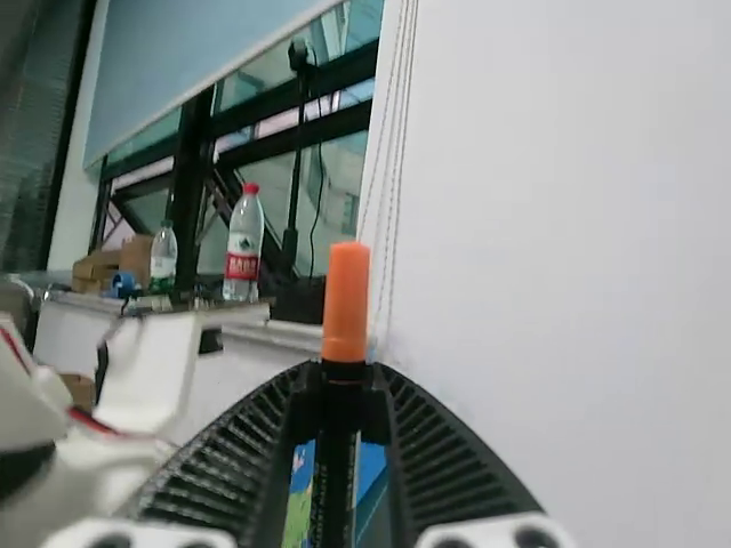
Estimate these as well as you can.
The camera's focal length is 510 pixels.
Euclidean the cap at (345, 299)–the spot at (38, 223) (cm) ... 239.1
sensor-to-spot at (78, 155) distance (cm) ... 214.6
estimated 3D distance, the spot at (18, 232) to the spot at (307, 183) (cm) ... 159.7
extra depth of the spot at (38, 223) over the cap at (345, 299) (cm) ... 195.6
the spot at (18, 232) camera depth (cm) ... 206.9
